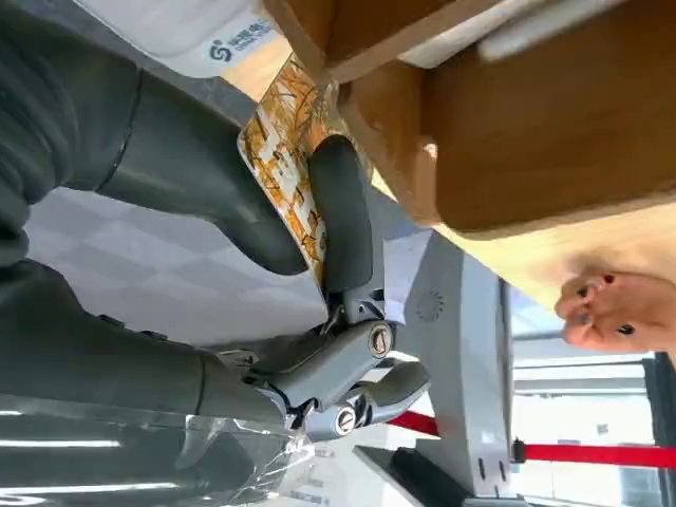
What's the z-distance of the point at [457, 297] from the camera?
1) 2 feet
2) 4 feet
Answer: 2
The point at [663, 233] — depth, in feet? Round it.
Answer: 1 foot
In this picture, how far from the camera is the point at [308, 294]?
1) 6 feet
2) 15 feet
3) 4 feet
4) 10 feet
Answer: 4
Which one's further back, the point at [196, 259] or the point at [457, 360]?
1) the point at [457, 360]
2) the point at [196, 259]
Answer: 2
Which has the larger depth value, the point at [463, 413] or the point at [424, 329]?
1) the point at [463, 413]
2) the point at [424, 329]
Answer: 2
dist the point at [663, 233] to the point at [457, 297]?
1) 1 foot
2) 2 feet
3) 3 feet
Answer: 3
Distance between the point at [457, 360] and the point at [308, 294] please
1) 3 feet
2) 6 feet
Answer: 2
